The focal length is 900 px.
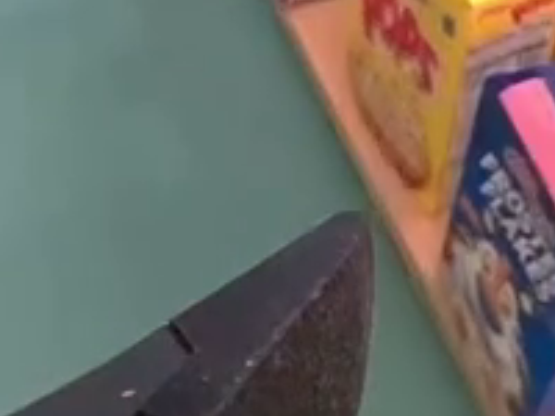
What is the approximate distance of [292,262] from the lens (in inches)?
3.68

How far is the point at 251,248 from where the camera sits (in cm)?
40.4

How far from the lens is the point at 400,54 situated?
31.4 cm

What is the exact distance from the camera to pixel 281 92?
1.474 ft

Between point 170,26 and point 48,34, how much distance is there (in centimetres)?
5.6

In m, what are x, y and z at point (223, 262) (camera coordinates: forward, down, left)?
(0.401, 0.022, 0.020)

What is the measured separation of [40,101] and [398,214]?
7.30 inches

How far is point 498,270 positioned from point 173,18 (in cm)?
26.5

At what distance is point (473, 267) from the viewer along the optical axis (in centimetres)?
29.1

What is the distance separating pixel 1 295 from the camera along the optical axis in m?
0.396

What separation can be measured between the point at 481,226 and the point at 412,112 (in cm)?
6.9

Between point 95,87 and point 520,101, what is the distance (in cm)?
26.5

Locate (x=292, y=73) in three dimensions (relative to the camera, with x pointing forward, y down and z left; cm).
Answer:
(45.7, -6.7, -0.9)

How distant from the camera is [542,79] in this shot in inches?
9.24

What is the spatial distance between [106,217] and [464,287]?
0.174 metres

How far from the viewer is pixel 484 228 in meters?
0.272

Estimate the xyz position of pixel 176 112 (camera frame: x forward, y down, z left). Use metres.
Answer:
(0.444, -0.045, 0.044)

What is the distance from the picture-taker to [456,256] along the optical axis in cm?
30.3
